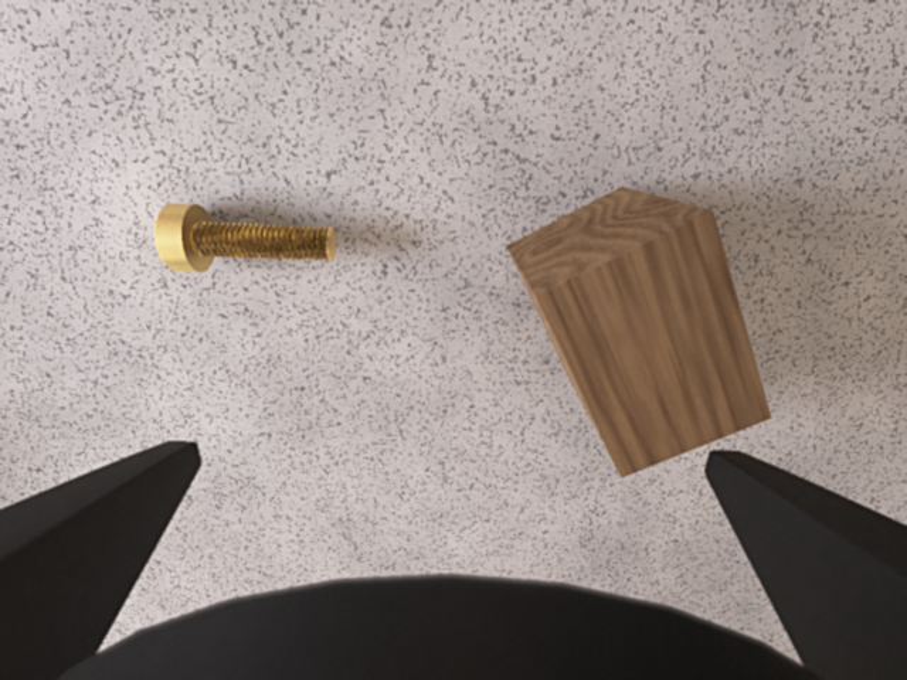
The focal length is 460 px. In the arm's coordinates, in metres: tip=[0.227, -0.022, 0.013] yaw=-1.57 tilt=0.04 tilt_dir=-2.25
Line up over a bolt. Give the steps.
Bolt: pixel (204, 240)
Spot straight below the gripper: (448, 304)
Gap right in the picture ≈ -0.081 m
Gap up in the picture ≈ 0.027 m
Picture right, in the arm's axes = (cos(yaw), sin(yaw)) = (cos(-1.57), sin(-1.57)) = (0.001, -1.000)
Picture up, in the arm's axes = (-sin(yaw), cos(yaw)) = (1.000, 0.001)
Move = gap right * picture right + gap up * picture up = -0.081 * (0.001, -1.000) + 0.027 * (1.000, 0.001) = (0.027, 0.081) m
Target = tip + move = (0.227, -0.022) + (0.027, 0.081) = (0.254, 0.059) m
Distance to move = sqrt(0.027^2 + 0.081^2) = 0.085 m
Lined up before the move (within 0.02 m)? 0.085 >= 0.02, so no
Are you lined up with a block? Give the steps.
Block: pixel (645, 325)
Spot straight below the gripper: (448, 304)
Gap right in the picture ≈ 0.051 m
Gap up in the picture ≈ 0.016 m, after correcting for the viewing angle (in raw pixels, the point is below the landing spot)
Picture right, in the arm's axes = (cos(yaw), sin(yaw)) = (cos(-1.57), sin(-1.57)) = (0.001, -1.000)
Picture up, in the arm's axes = (-sin(yaw), cos(yaw)) = (1.000, 0.001)
Move = gap right * picture right + gap up * picture up = 0.051 * (0.001, -1.000) + 0.016 * (1.000, 0.001) = (0.016, -0.051) m
Target = tip + move = (0.227, -0.022) + (0.016, -0.051) = (0.243, -0.073) m
Distance to move = sqrt(0.016^2 + (-0.051)^2) = 0.053 m
Lined up (within 0.02 m)? 0.053 >= 0.02, so no
